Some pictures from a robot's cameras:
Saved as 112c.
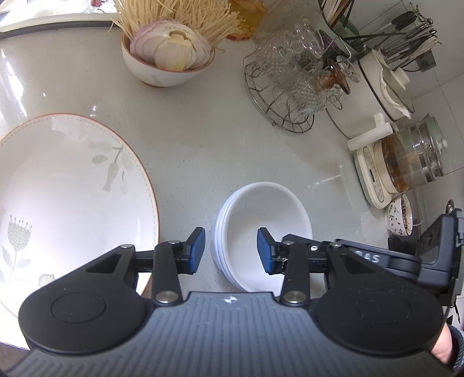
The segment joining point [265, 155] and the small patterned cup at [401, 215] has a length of 418mm.
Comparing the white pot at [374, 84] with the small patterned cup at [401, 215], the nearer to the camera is the white pot.
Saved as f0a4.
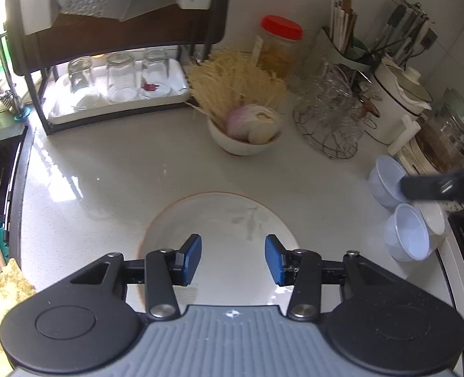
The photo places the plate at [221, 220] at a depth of 308mm.
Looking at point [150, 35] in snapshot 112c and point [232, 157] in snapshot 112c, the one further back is point [232, 157] in snapshot 112c.
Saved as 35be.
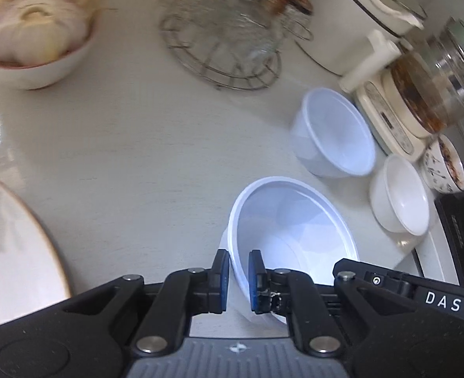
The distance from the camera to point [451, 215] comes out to 492mm.
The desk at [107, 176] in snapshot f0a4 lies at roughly 315mm from the camera.
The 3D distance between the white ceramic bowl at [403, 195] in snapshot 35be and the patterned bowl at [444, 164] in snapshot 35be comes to 131mm.
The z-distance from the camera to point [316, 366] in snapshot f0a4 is 39mm.
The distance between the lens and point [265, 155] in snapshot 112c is 319mm.
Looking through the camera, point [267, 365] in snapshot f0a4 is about 41mm away.
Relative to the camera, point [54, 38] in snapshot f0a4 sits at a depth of 249mm.
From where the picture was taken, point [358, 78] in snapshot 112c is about 314mm away.
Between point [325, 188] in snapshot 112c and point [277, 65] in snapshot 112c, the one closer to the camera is point [277, 65] in snapshot 112c.
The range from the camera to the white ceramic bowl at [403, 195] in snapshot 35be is 400mm.
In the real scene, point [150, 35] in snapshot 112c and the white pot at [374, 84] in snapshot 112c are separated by 418mm, point to point.
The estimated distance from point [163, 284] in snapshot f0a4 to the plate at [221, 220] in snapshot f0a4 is 234mm.
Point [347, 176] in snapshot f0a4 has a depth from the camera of 443mm.
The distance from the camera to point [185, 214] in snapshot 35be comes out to 254mm.
